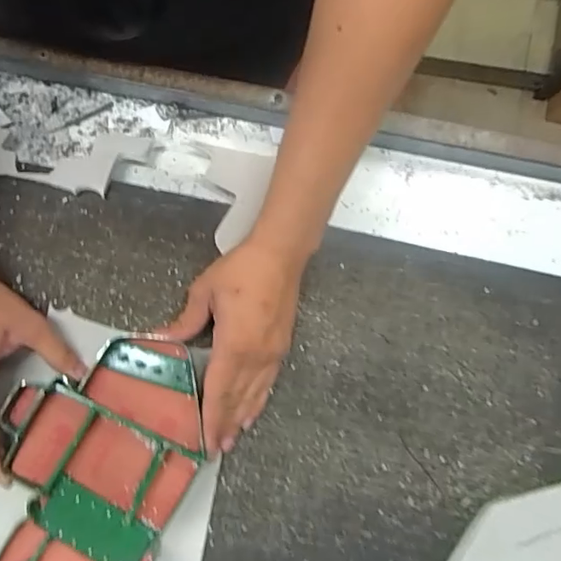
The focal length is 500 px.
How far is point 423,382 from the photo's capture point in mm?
431

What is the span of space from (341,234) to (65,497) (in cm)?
31.0

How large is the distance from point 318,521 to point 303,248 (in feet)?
0.709

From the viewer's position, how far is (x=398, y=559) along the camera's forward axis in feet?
1.304

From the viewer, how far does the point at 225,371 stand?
358mm

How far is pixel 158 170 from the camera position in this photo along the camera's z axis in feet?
1.546

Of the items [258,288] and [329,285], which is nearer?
[258,288]

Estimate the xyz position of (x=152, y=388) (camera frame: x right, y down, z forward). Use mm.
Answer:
(-101, 85, 380)

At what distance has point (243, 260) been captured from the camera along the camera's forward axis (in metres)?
0.375

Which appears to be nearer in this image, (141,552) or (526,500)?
(141,552)

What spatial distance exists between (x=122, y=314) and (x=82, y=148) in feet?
0.574

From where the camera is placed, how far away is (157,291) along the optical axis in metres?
0.422

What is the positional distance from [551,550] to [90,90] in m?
0.562

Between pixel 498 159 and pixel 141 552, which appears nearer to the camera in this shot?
pixel 141 552

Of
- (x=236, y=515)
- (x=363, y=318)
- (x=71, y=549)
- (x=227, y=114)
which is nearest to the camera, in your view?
(x=71, y=549)

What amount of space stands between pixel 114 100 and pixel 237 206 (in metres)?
0.170

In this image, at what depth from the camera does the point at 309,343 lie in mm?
427

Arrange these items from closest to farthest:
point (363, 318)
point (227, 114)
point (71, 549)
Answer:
point (71, 549)
point (363, 318)
point (227, 114)

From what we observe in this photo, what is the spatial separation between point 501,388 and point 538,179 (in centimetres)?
20.3

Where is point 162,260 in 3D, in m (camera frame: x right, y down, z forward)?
(-0.104, -0.017, 0.428)

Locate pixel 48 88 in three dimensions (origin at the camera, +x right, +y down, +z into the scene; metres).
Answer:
(-0.229, -0.188, 0.478)

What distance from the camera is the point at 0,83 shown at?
1.556 feet

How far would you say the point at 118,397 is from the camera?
376mm
